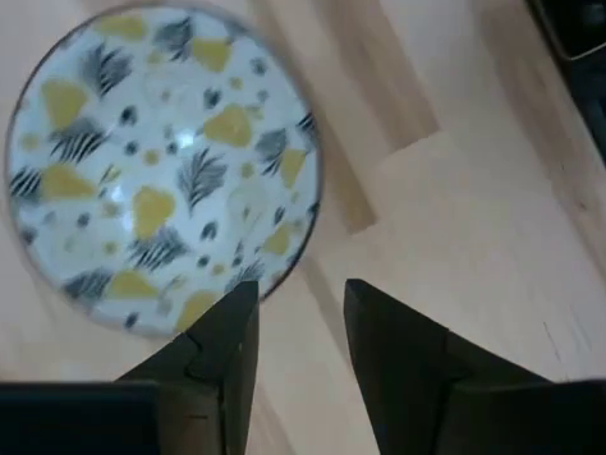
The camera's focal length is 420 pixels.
> quick one: wrist camera frame, up or down for the fingers to point at the top patterned bowl at [164, 166]
up
> Tell me whether the top patterned bowl at [164, 166] sits left of the fingers.
yes
> What depth would a depth sensor at the camera report for the top patterned bowl at [164, 166]? Roughly is fine. Don't use digits.
eight inches
